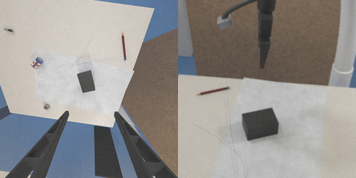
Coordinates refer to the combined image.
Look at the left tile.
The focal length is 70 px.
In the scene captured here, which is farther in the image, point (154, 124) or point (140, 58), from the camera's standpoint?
point (140, 58)

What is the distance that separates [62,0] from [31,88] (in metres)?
0.523

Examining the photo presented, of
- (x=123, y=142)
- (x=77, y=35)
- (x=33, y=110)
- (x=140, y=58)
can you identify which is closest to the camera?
(x=77, y=35)

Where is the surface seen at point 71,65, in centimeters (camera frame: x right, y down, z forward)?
(-10.4, -14.2, 40.1)

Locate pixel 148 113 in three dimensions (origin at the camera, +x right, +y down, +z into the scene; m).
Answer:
(0.470, 0.192, 0.526)

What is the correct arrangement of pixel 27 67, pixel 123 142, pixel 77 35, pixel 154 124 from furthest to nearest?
pixel 123 142, pixel 154 124, pixel 27 67, pixel 77 35

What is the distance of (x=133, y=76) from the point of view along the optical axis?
77.6 centimetres

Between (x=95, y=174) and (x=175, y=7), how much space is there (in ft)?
7.974

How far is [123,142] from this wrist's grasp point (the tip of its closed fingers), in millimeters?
2320

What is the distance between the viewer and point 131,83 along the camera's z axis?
0.793 m

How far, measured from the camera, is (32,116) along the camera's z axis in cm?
163.2

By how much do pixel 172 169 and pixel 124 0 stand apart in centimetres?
163.3

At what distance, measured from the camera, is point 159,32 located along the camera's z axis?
0.945 meters

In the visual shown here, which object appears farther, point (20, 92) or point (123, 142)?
point (123, 142)

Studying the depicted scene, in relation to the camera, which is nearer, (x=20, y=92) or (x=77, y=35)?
(x=77, y=35)

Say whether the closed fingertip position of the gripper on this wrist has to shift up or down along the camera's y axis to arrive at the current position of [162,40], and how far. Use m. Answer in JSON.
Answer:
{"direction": "up", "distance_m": 0.411}

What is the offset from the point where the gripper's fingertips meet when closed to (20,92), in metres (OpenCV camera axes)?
(-0.504, -0.026, 0.346)

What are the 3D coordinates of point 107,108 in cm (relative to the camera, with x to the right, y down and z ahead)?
(13.5, 13.9, 49.1)

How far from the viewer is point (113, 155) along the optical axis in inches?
44.14

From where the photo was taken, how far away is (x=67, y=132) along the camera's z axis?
1.757m

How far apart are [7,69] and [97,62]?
583 millimetres

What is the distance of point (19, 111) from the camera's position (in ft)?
1.807

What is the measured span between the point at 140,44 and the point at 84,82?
35.3cm

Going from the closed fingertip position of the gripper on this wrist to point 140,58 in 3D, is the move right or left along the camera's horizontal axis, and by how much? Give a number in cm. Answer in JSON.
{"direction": "right", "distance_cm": 53.8}

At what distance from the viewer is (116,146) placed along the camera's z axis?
184.4 cm

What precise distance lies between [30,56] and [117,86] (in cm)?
56.3

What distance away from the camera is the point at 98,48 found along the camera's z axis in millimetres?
363
